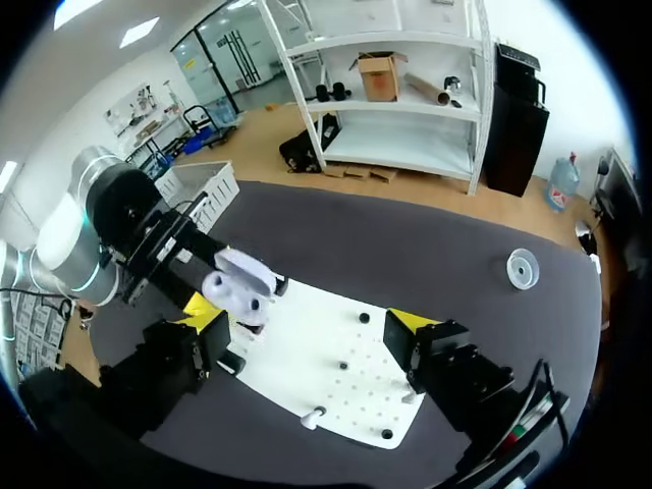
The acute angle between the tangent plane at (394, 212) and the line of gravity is 90 deg.
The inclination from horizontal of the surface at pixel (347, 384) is 1 deg.
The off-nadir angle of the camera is 37 deg.
